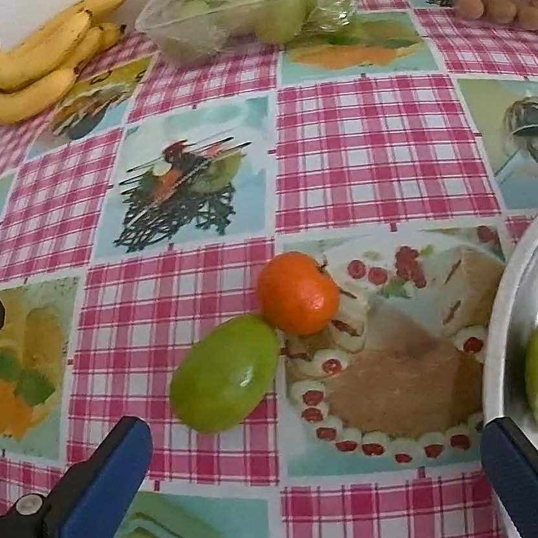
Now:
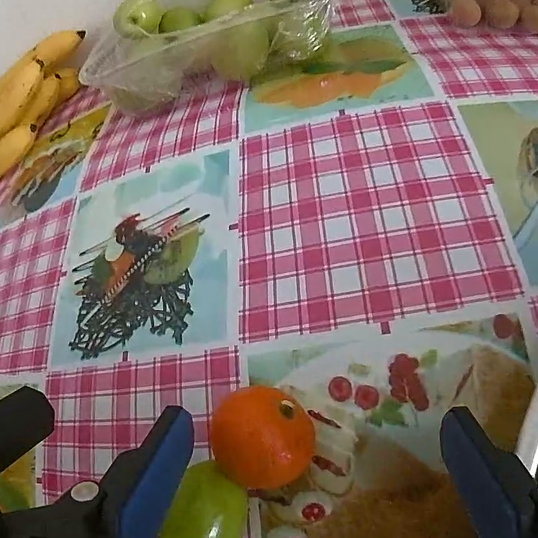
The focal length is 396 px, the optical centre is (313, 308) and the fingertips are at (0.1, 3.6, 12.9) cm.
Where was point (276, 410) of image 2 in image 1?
[312, 267]
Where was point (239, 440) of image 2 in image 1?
[278, 289]
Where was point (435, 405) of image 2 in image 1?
[431, 284]
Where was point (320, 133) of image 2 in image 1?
[345, 89]
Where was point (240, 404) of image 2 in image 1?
[282, 262]
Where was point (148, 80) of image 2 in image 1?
[199, 35]
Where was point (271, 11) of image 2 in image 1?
out of view
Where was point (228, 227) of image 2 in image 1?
[267, 152]
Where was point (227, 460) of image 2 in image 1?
[267, 305]
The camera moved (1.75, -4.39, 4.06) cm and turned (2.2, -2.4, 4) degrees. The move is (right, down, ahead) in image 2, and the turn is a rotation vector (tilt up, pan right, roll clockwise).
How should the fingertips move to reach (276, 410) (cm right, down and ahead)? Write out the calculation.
In image 1: (312, 267)
Lens distortion: small
With the camera's turn undone = (312, 267) rotated by (-2.2, 2.4, -4) degrees = (326, 282)
Disparity in y = 282 - 410 = -128 px
Pixels from centre = 282 - 308 = -26 px
Depth = (focal length · move down - pixels from centre · move ahead) / disparity = (396 · (-4.39) - (-26) · 4.06) / (-128) = (-1738.44 - (-105.56)) / (-128) = -1632.88 / (-128) = 12.8 cm
Right of the camera = (x - centre x) · depth / focal length = (276 - 313) · 12.8 / 396 = -1.2 cm
Down from the camera = (y - centre y) · depth / focal length = (410 - 308) · 12.8 / 396 = 3.3 cm
From the fingertips = (right, down, depth) - fingertips = (-1.2, 3.3, 12.8) - (0.1, 3.6, 12.9) = (-1.3, -0.3, -0.1) cm
Would closing now pinch that exact spot? yes
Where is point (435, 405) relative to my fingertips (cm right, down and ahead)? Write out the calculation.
In image 1: (431, 284)
Lens distortion: small
With the camera's turn undone = (431, 284) rotated by (-2.2, 2.4, -4) degrees = (448, 290)
Disparity in y = 290 - 405 = -115 px
Pixels from centre = 290 - 308 = -18 px
Depth = (focal length · move down - pixels from centre · move ahead) / disparity = (396 · (-4.39) - (-18) · 4.06) / (-115) = (-1738.44 - (-73.08)) / (-115) = -1665.36 / (-115) = 14.5 cm
Right of the camera ≈ 4.7 cm
Down from the camera ≈ 3.8 cm
From the fingertips = (right, down, depth) - fingertips = (4.7, 3.8, 14.5) - (0.1, 3.6, 12.9) = (4.6, 0.2, 1.6) cm
Would closing now pinch that exact spot? maybe
